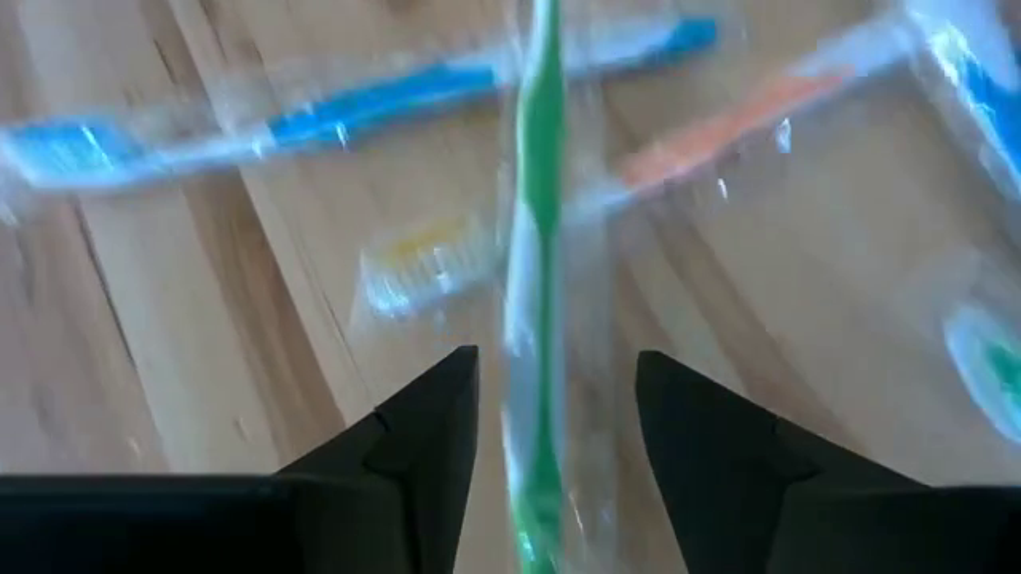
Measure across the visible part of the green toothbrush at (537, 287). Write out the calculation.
True size ≈ 1.3 cm
Endpoints: (508, 287), (560, 287)
Size in the image = 560 - 508 = 52 px
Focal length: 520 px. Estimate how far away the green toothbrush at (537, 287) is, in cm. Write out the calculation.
Depth = focal length * true size / size in the image = 520 * 1.3 / 52 = 13.0 cm
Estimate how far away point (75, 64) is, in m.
0.154
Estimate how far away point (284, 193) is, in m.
0.140
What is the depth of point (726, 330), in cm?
12.4
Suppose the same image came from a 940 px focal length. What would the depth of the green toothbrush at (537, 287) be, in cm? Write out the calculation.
Depth = focal length * true size / size in the image = 940 * 1.3 / 52 = 23.5 cm
